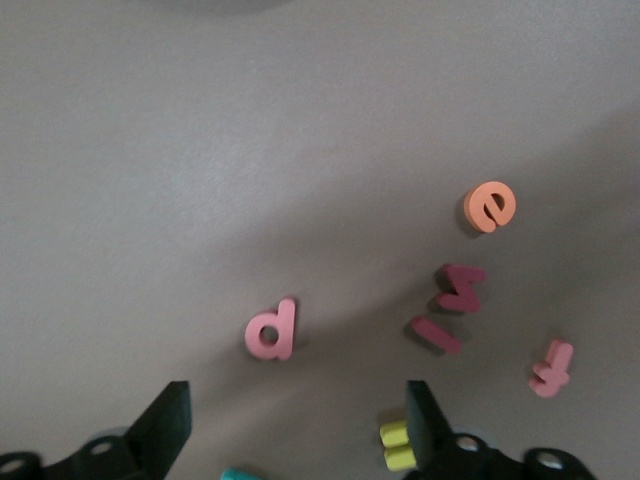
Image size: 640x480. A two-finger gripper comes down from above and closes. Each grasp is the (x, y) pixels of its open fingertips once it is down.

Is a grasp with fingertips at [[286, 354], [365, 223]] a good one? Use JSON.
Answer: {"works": false, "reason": "slips"}

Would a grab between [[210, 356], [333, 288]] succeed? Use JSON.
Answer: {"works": true}

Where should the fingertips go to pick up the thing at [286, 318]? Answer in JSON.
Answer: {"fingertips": [[239, 379], [306, 268]]}

